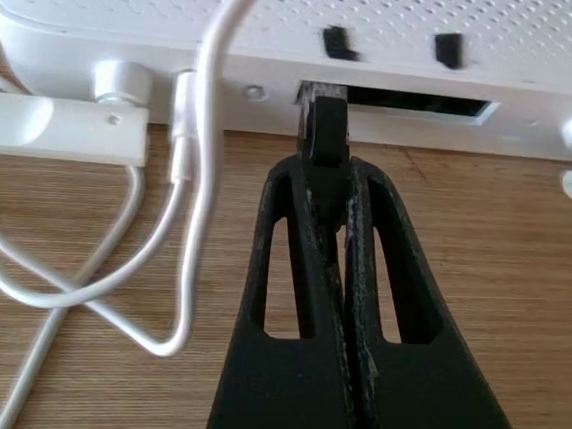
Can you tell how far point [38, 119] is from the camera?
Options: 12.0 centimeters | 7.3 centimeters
12.0 centimeters
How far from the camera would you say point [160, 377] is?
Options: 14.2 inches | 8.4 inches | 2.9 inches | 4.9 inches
4.9 inches
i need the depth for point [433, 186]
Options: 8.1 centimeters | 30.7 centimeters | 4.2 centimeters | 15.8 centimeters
15.8 centimeters
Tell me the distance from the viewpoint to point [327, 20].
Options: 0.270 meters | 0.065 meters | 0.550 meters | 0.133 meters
0.133 meters
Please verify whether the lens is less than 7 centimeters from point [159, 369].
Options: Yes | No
No
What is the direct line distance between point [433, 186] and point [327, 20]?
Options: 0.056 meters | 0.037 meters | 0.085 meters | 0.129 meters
0.056 meters
